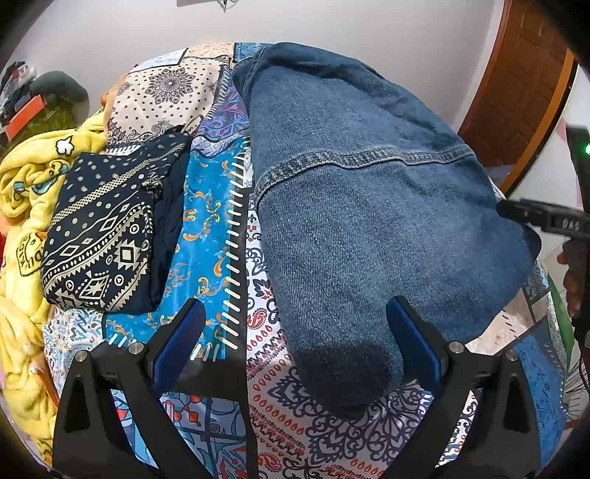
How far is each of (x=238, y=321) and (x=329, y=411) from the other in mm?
77

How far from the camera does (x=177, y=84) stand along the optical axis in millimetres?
330

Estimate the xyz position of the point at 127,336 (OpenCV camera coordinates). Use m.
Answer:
(-0.141, 0.082, 0.139)

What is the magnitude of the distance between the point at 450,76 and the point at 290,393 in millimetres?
2177

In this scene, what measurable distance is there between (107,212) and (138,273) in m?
0.096

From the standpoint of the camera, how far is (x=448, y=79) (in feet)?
3.921

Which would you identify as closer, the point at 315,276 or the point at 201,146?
the point at 315,276

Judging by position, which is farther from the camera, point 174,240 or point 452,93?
point 452,93

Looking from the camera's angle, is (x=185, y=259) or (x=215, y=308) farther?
(x=185, y=259)

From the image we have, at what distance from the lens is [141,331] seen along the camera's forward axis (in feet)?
0.471

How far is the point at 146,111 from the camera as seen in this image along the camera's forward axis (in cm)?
30.6

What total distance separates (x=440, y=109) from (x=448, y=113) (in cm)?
13.2

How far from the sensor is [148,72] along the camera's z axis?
0.995ft

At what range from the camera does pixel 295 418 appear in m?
0.095

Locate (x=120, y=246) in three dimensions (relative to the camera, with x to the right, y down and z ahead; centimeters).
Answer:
(-16.9, 0.8, 17.1)

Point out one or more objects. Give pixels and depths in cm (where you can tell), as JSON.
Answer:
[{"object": "brown wooden door", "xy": [516, 85]}, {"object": "large blue denim garment", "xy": [369, 221]}, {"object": "crumpled yellow blanket", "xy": [26, 192]}, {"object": "patterned bedspread", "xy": [214, 228], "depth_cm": 17.7}, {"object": "folded dark patterned cloth", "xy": [107, 236], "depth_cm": 17.3}]

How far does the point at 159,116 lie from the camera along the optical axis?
1.052ft

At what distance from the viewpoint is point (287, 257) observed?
0.120 m
